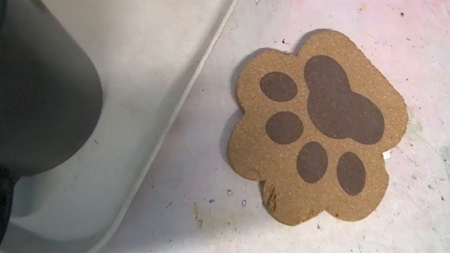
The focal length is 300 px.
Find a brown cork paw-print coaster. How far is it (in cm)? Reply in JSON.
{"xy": [324, 118], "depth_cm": 20.4}
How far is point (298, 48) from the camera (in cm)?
21.6
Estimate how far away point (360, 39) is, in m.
0.23
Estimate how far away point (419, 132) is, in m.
0.22
